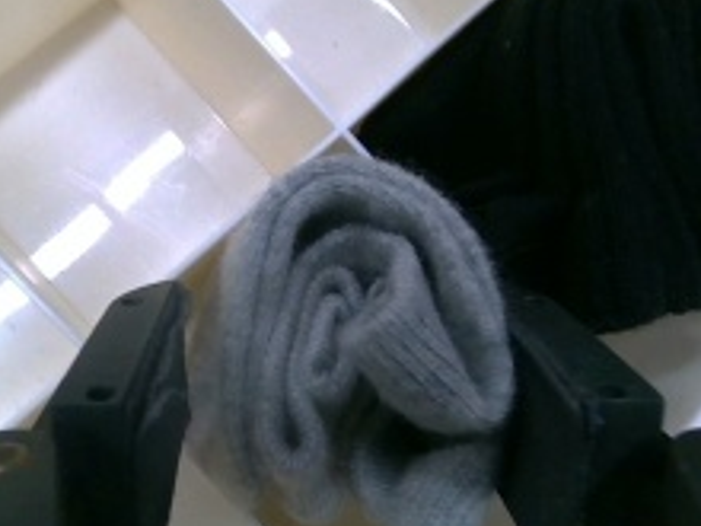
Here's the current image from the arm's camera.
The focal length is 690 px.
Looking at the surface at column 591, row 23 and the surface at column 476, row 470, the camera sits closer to the surface at column 476, row 470.
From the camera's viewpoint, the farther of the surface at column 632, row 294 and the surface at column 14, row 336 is the surface at column 14, row 336.
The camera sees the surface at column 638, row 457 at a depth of 72 mm.
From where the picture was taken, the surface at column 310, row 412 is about 88 mm away.
